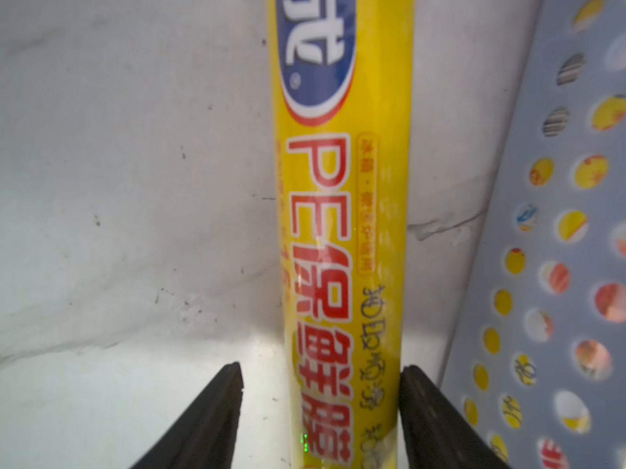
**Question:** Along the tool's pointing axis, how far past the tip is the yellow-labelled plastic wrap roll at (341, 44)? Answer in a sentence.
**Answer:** The remaining forward travel before the fingers are even with the yellow-labelled plastic wrap roll at (341, 44) is 1.0 centimetres.

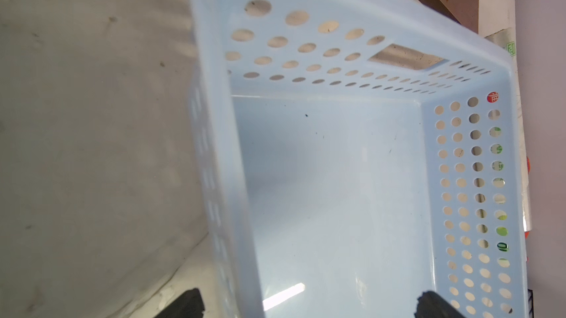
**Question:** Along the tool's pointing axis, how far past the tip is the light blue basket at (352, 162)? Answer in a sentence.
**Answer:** The remaining forward travel before the fingers are even with the light blue basket at (352, 162) is 10.8 centimetres.

